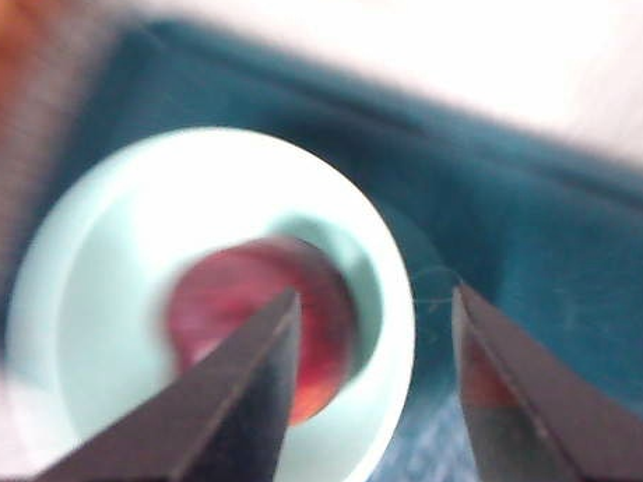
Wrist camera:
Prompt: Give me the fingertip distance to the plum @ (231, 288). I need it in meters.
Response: 0.080

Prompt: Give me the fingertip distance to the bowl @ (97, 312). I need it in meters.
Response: 0.137

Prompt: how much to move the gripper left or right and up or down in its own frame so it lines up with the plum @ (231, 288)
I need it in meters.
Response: left 0.043 and down 0.033

